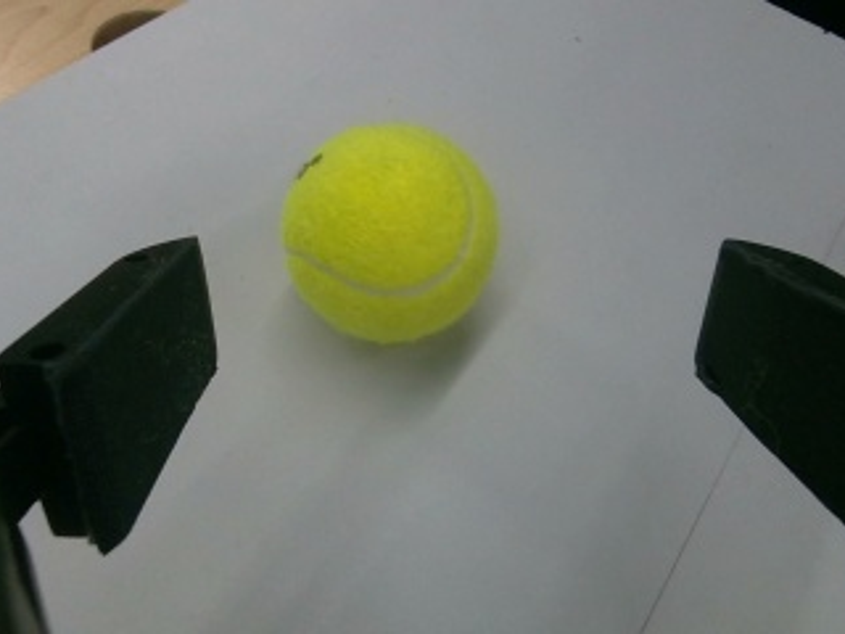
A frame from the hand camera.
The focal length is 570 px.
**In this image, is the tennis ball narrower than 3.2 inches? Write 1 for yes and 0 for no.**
1

